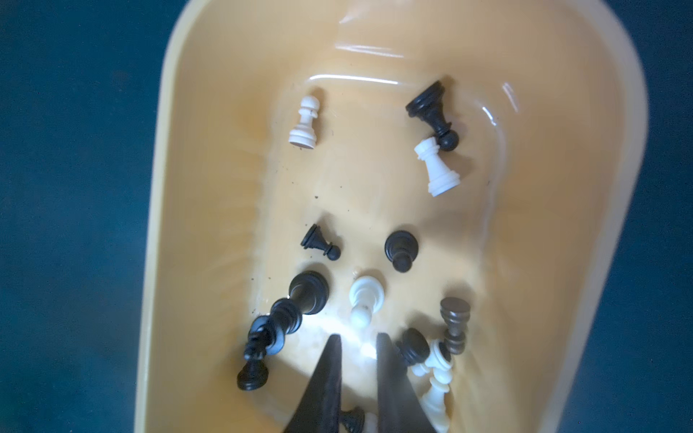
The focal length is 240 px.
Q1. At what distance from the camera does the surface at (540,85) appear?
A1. 10.5 centimeters

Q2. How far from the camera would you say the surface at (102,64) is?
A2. 18.4 centimeters

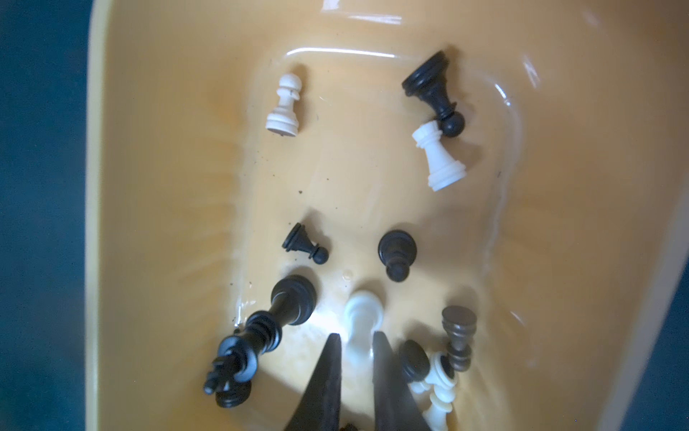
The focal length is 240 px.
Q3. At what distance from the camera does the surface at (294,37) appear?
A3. 11.7 centimeters

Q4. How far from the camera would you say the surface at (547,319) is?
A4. 8.5 centimeters

